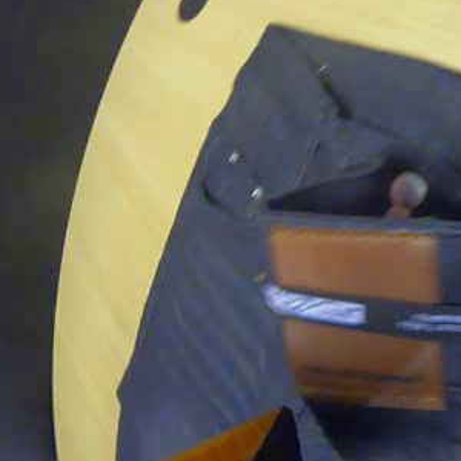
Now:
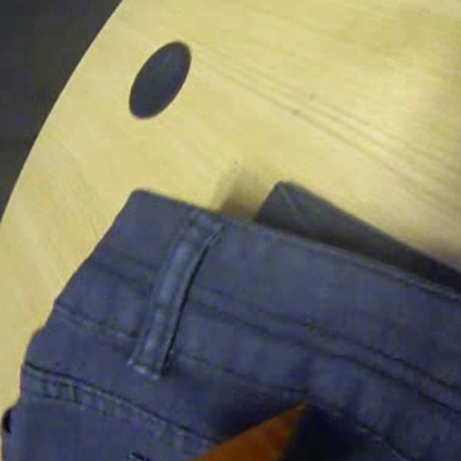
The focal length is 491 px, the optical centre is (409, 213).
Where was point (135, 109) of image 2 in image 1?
[183, 18]
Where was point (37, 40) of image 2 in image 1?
out of view
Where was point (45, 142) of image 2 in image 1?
[121, 62]
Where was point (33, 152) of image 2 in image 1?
[112, 73]
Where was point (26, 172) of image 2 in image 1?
[108, 87]
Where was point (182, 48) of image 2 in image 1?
out of view
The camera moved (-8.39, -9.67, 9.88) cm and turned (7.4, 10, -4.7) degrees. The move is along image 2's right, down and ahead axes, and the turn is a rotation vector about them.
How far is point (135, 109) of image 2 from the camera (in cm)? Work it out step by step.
Same point in image 1: (183, 18)
Lens distortion: too large to triangulate
Depth by eye ≈ 27.3 cm
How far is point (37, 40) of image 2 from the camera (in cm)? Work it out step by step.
Same point in image 1: out of view, so can't triangulate
Depth by eye ≈ 28.1 cm
